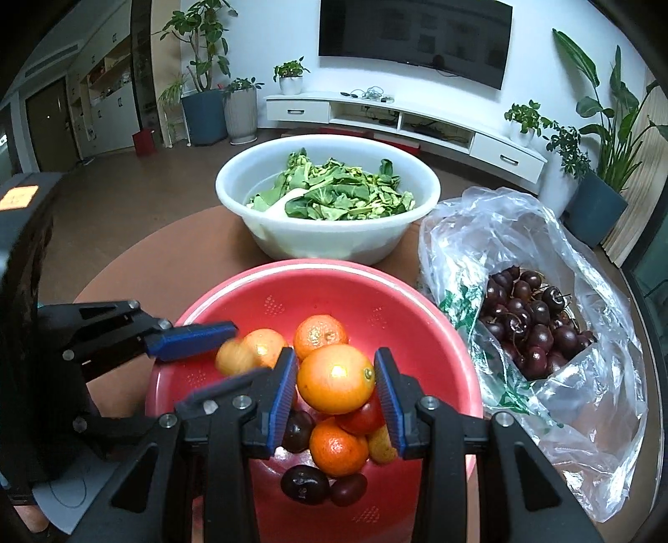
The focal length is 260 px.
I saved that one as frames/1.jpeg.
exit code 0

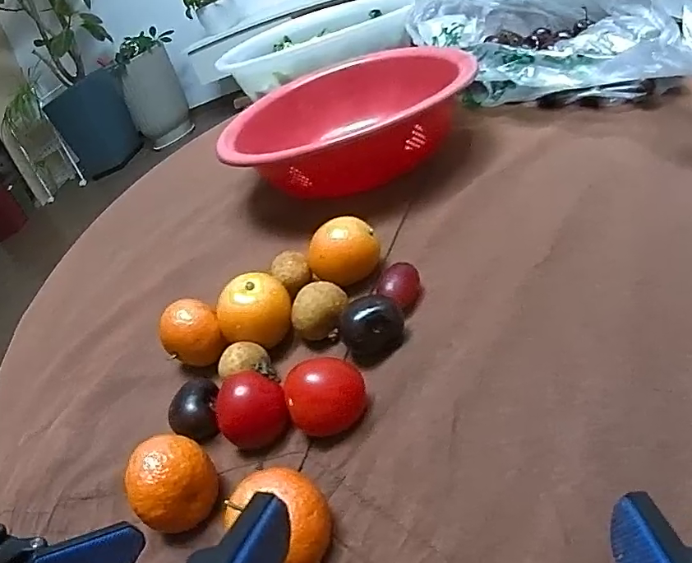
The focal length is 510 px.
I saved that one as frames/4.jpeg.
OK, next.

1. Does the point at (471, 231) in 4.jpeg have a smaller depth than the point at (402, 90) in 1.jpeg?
yes
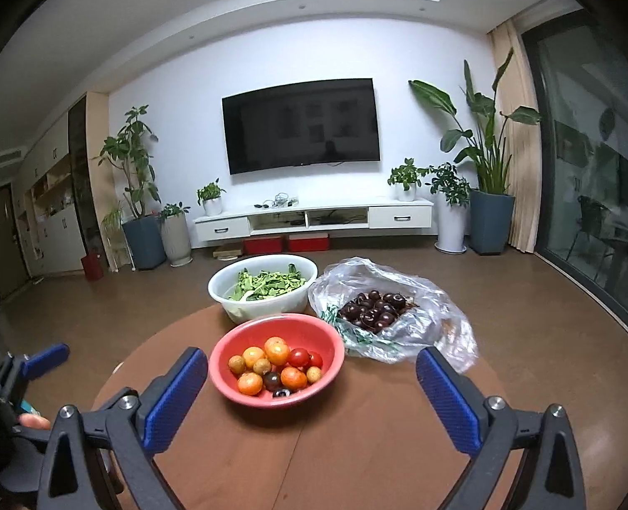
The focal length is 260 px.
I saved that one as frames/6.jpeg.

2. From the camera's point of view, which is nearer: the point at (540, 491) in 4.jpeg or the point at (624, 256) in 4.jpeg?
the point at (540, 491) in 4.jpeg
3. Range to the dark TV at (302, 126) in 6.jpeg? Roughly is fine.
about 2007 mm
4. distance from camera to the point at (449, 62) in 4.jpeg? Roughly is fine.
about 355 mm
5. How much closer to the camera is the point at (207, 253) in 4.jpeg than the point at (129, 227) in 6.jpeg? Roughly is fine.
1705 mm
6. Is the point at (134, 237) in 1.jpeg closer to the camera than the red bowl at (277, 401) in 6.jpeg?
no
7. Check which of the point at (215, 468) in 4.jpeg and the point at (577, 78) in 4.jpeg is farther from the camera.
the point at (577, 78) in 4.jpeg
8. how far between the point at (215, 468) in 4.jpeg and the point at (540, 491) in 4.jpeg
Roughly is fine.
about 127 mm
